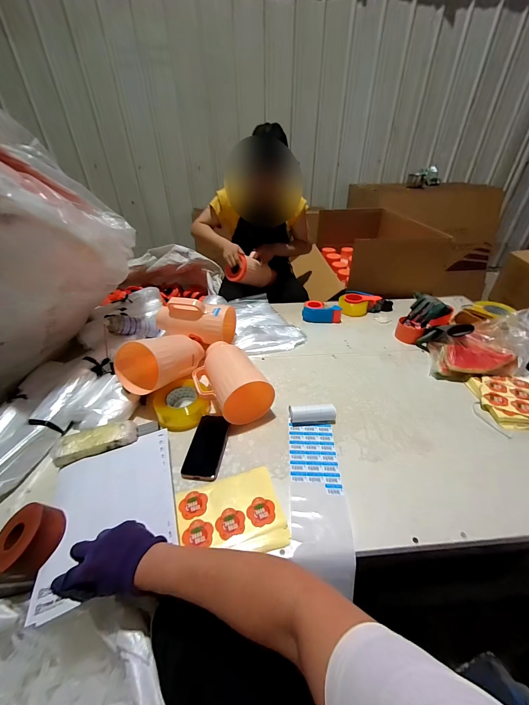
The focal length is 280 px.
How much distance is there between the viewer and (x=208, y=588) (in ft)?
1.141

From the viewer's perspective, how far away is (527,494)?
0.553 metres

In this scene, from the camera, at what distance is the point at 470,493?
560 millimetres

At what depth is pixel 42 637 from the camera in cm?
47.3

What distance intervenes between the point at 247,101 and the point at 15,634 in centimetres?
296.8

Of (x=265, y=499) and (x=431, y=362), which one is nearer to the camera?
(x=265, y=499)

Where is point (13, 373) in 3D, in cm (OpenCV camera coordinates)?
(-70.2, 6.0, 78.8)

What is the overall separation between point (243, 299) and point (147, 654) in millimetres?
1042

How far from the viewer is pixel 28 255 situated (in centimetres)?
61.0

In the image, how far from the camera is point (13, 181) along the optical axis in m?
0.584

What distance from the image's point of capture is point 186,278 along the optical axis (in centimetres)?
223.8

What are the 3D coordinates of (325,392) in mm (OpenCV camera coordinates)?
(175, 115, 789)

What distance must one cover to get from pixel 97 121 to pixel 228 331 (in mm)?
2343

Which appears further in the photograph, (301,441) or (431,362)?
(431,362)

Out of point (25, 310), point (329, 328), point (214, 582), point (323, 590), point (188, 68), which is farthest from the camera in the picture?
point (188, 68)

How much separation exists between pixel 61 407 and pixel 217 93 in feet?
8.519

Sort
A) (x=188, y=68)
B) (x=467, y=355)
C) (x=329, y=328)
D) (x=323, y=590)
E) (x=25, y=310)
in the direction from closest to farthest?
1. (x=323, y=590)
2. (x=25, y=310)
3. (x=467, y=355)
4. (x=329, y=328)
5. (x=188, y=68)

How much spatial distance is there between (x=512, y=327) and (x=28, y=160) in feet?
5.232

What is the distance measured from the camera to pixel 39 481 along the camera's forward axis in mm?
609

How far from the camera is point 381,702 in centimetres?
19.5

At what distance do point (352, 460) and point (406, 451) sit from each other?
0.133m

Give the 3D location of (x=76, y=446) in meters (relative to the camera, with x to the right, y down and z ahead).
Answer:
(-0.392, 0.197, 0.586)

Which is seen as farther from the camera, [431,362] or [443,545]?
[431,362]
